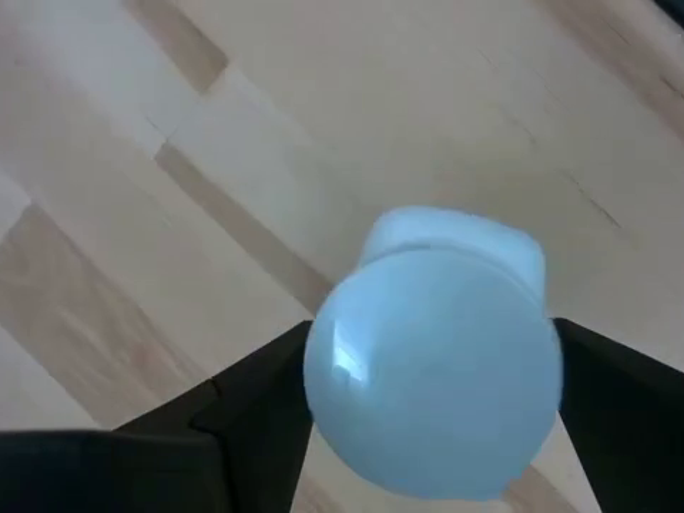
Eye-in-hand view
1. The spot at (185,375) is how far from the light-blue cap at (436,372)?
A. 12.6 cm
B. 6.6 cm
A
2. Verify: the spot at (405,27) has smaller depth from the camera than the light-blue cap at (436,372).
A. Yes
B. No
B
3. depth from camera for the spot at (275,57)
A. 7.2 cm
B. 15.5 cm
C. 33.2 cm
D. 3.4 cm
B
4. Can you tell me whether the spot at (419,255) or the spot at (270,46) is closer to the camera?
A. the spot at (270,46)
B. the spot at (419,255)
B
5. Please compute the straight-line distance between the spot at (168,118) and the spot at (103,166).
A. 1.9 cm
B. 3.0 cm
B
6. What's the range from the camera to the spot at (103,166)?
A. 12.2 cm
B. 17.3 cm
B
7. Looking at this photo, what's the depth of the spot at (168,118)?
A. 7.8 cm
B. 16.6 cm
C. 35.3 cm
B
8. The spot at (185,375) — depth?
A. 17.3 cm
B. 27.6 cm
A
